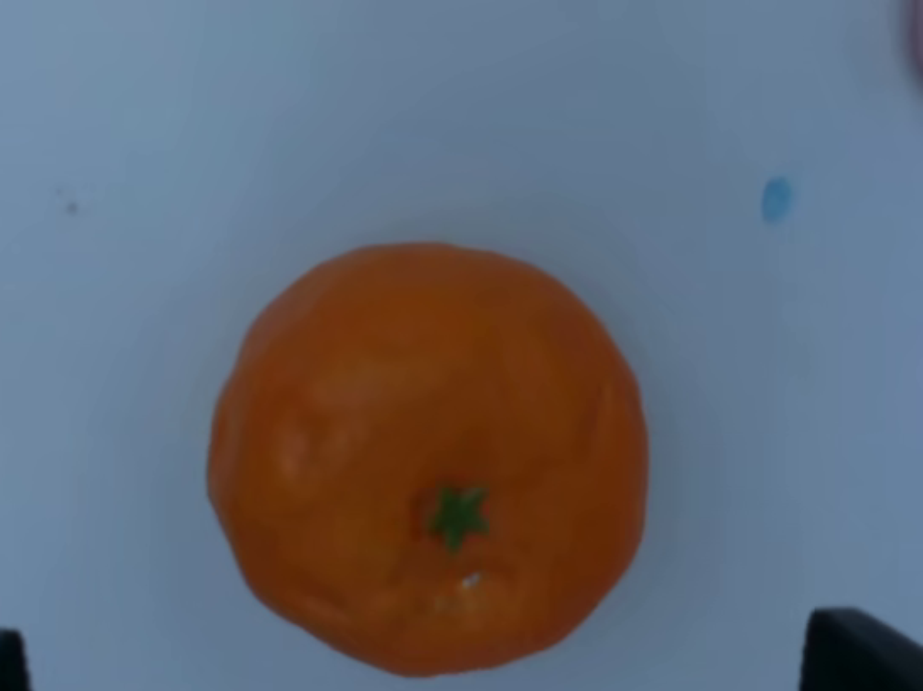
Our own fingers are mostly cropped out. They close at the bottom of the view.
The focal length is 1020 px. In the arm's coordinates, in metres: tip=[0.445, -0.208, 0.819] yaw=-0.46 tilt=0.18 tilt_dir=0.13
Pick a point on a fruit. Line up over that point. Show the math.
Fruit: pixel (427, 456)
Where the gripper would land: (369, 530)
Gap right in the picture ≈ 0.010 m
Gap up in the picture ≈ 0.012 m
Picture right, in the arm's axes = (cos(yaw), sin(yaw)) = (cos(-0.46), sin(-0.46)) = (0.896, -0.444)
Picture up, in the arm's axes = (-sin(yaw), cos(yaw)) = (0.444, 0.896)
Move = gap right × picture right + gap up × picture up = 0.010 × (0.896, -0.444) + 0.012 × (0.444, 0.896) = (0.014, 0.006) m
New position = tip + move = (0.445, -0.208) + (0.014, 0.006) = (0.459, -0.202) m
Distance to move = √(0.014² + 0.006²) = 0.015 m
Lined up before moving (within 0.02 m)? 0.015 < 0.02, so yes
